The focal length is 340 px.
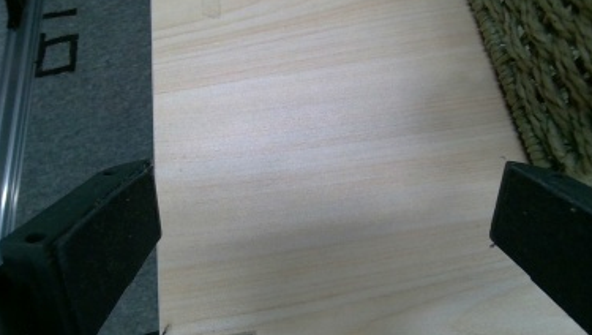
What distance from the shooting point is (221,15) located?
6.94 inches

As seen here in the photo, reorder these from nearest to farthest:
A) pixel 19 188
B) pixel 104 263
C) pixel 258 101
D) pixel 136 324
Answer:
pixel 104 263 → pixel 258 101 → pixel 136 324 → pixel 19 188

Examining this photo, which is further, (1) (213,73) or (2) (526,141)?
(1) (213,73)

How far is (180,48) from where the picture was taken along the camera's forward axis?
0.172 metres

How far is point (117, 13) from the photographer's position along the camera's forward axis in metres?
0.977

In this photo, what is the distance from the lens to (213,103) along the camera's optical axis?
161 millimetres

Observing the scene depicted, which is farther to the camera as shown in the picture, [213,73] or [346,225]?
[213,73]

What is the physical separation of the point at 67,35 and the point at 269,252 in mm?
1114

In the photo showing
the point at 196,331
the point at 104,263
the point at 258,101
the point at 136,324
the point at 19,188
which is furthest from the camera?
the point at 19,188

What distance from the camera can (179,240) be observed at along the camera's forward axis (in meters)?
0.143

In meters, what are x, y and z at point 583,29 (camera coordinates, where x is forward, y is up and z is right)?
(0.111, 0.045, 0.094)

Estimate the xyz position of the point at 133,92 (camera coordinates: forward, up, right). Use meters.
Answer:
(0.896, 0.195, -0.422)

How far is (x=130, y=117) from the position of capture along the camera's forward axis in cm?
87.5

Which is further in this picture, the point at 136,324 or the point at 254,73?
the point at 136,324

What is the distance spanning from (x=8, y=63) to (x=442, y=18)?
3.827 ft

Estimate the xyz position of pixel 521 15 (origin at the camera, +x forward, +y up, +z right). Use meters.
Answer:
(0.135, 0.061, 0.090)

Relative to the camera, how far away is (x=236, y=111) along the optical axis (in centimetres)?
15.9

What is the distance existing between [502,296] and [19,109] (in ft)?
3.663

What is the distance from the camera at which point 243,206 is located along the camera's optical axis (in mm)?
146

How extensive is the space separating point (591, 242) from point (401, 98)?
10.2 centimetres

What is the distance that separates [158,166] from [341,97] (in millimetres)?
88

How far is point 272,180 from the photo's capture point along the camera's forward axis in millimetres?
148

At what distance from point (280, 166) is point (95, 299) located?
9.2cm
